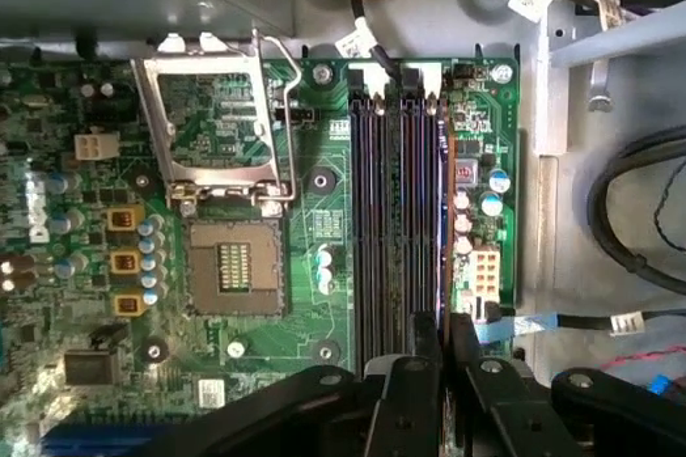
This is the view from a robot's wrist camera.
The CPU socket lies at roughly 21.8cm from the camera.
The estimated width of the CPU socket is 4.0cm.
